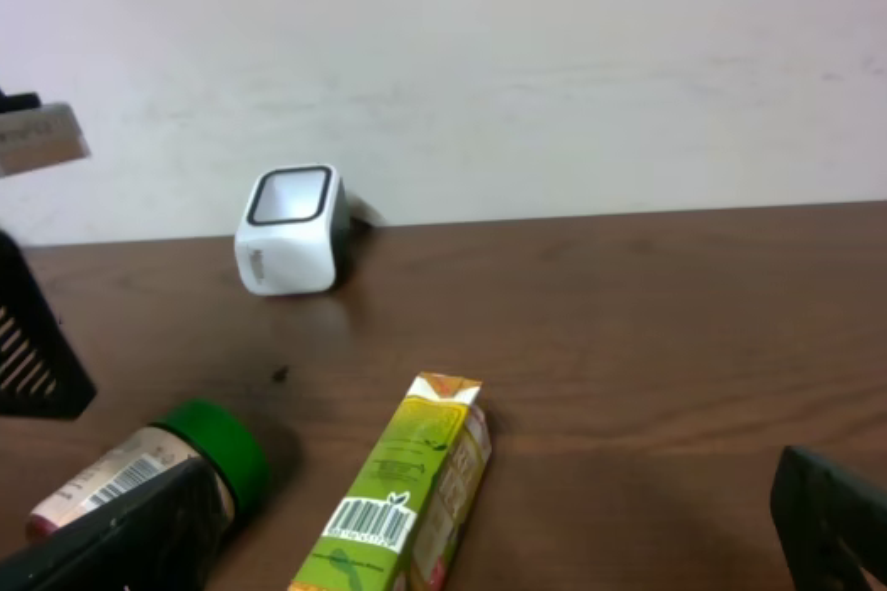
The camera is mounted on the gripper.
Measured from the camera, the green lid is 0.26 meters away.
Lining my fingers up with the green lid takes a sideways move of 0.14 meters left.
